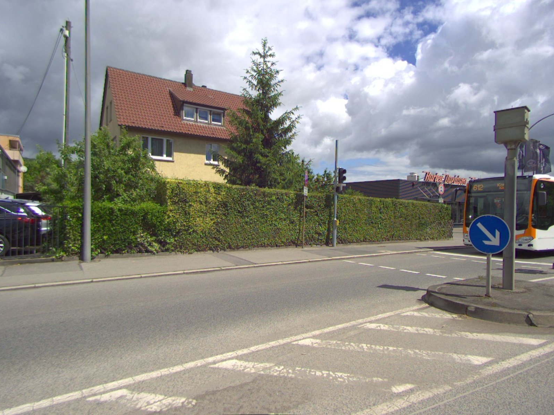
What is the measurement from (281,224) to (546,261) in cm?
840

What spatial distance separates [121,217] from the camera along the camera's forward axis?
30.6 ft

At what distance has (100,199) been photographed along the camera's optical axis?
9.06 meters

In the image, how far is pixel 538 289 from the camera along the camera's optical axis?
6.03m

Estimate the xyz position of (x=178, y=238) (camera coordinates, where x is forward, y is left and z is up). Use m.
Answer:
(10.38, 3.05, -0.93)

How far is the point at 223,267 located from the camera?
880cm

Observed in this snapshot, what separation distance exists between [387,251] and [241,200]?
5681mm

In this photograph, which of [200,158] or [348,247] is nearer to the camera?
[348,247]

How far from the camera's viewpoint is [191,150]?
945 inches

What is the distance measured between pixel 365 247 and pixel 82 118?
10.5 meters

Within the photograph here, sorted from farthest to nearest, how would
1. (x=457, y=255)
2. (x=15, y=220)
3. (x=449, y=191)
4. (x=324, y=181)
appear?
(x=324, y=181), (x=449, y=191), (x=457, y=255), (x=15, y=220)

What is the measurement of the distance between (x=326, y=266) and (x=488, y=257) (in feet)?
21.0

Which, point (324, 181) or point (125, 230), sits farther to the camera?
point (324, 181)

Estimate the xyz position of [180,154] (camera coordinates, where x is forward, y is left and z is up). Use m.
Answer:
(23.56, 6.76, 3.56)

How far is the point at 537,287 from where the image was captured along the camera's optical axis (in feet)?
20.5

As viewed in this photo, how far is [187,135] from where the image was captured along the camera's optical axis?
78.0ft

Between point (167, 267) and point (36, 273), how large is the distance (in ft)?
8.86

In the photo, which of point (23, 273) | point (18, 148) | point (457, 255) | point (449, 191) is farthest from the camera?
point (18, 148)

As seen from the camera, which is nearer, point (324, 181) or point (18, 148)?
point (324, 181)

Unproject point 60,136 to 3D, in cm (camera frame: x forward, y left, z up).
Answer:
(964, 628, 198)

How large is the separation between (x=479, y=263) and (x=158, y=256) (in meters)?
9.36

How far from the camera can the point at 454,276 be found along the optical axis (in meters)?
7.91

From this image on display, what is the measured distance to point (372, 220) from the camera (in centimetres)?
1600
